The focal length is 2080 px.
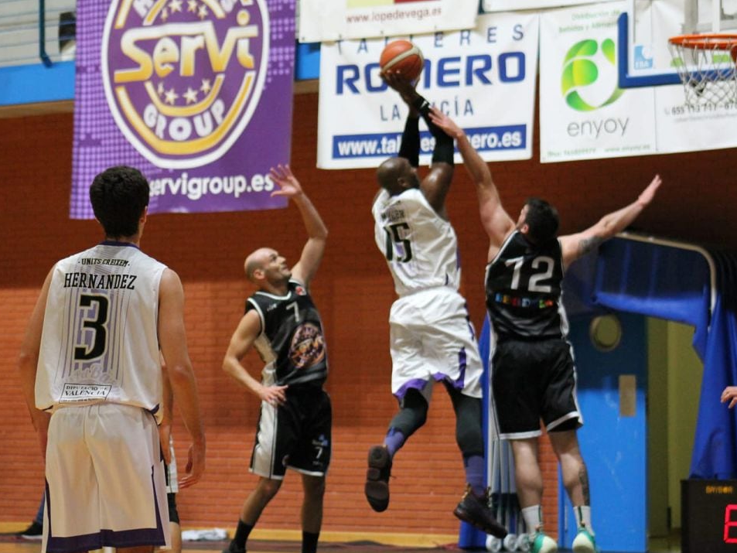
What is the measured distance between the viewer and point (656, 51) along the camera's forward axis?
48.0 feet

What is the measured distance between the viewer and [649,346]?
17.7 metres

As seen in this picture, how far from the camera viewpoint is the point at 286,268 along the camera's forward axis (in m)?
14.6

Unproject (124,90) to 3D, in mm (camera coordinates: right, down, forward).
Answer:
(-2163, -1648, 18420)

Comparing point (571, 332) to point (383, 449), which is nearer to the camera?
point (383, 449)

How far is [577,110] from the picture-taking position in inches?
625

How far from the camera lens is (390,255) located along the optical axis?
43.0 feet

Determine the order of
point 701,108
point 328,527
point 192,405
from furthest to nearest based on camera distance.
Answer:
point 328,527
point 701,108
point 192,405

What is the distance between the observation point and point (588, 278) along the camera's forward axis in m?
16.9

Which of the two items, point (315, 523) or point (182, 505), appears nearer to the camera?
point (315, 523)

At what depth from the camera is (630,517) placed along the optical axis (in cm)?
1673

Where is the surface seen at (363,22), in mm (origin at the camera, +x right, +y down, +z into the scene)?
(-44, -2084, 17053)

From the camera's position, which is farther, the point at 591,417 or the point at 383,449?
the point at 591,417

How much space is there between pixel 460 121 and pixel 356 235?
2952mm

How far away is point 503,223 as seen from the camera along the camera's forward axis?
12671 mm

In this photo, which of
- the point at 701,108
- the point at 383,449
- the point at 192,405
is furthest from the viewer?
the point at 701,108

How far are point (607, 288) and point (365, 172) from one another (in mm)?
3297

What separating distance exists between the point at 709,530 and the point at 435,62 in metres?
4.32

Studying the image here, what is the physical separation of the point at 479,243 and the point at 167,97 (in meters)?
3.01

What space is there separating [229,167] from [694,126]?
4489 mm

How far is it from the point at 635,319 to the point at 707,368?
1.74 meters

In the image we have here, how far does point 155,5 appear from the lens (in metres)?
18.3

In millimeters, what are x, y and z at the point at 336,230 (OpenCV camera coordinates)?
(-301, -422, 19206)
